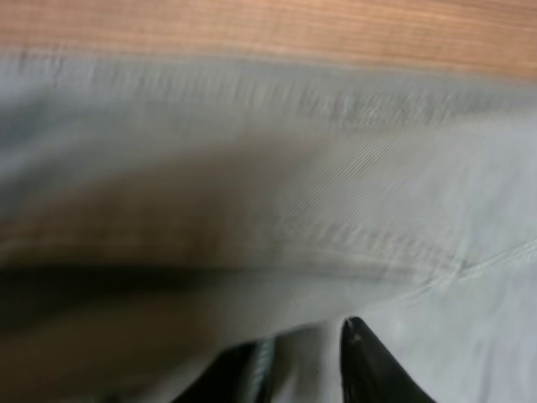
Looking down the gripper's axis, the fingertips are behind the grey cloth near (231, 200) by 6.1 cm.
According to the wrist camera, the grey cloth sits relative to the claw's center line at 0.8 cm up.
